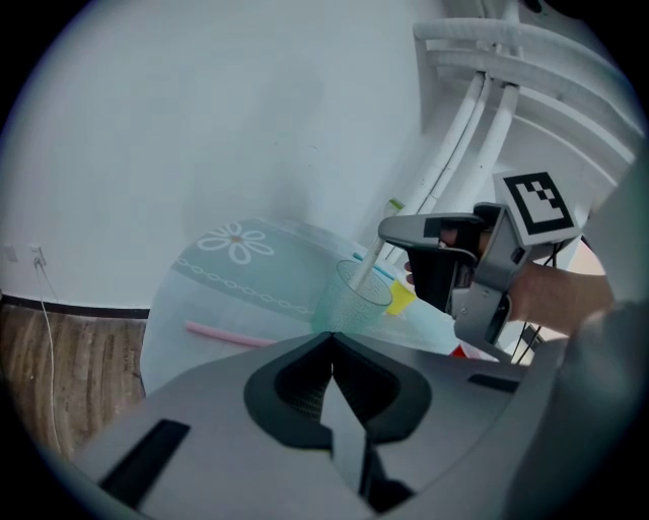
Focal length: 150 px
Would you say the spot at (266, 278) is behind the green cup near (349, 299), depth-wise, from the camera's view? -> yes
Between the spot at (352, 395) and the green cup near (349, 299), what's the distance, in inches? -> 3.2 inches
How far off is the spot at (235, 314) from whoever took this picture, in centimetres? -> 16.2 centimetres
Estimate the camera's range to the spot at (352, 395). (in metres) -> 0.076 metres
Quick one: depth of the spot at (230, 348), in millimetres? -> 128 millimetres
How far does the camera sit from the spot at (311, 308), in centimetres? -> 23.3 centimetres
